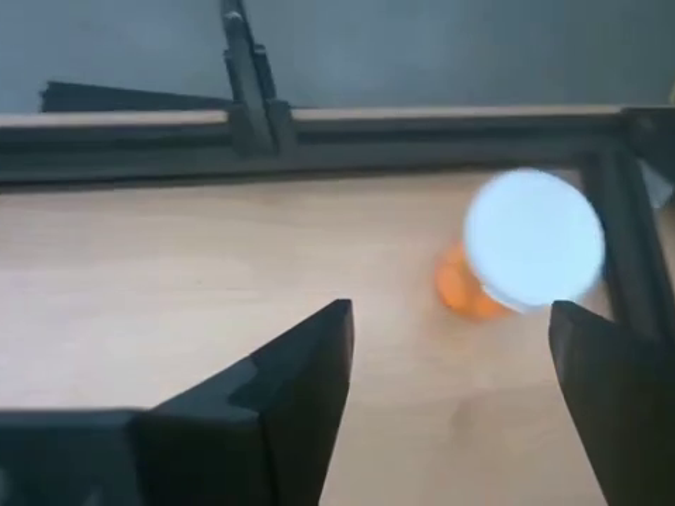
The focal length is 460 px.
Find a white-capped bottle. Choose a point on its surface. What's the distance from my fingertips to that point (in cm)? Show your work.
Where the fingertips would meet: at (449, 329), depth ≈ 10.9 cm
White-capped bottle: at (528, 252), depth ≈ 14.6 cm
Ahead = object depth - fingertip depth = 14.6 - 10.9 = 3.7 cm
Right of the fingertips ≈ 2.9 cm
Down from the fingertips ≈ -1.8 cm
Total distance = √(ahead² + right² + down²) = √(3.7² + 2.9² + (-1.8)²) = 5.0 cm
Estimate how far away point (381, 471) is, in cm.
18.0
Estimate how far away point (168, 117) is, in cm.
18.7
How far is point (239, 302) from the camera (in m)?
0.189
